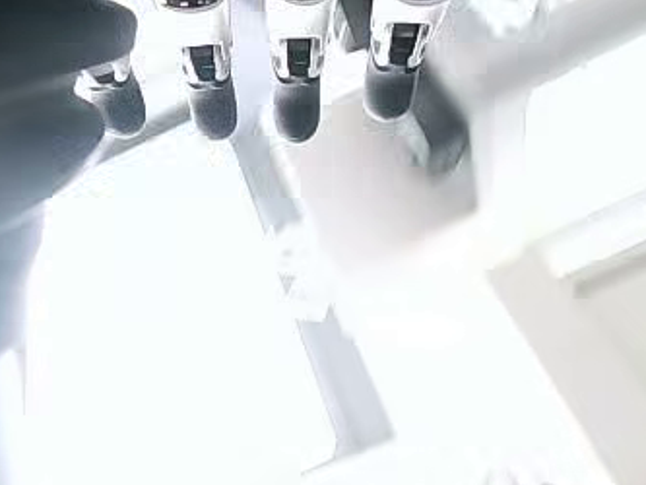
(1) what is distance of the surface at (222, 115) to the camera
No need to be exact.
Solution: The depth is 7 in.
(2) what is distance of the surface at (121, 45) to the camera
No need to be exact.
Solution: The depth is 2 in.
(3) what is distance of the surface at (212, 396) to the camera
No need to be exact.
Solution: The depth is 49 in.
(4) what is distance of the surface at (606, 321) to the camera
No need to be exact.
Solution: The depth is 16 in.
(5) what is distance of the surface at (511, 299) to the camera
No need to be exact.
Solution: The depth is 15 in.
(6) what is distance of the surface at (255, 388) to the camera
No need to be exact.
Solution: The depth is 48 in.
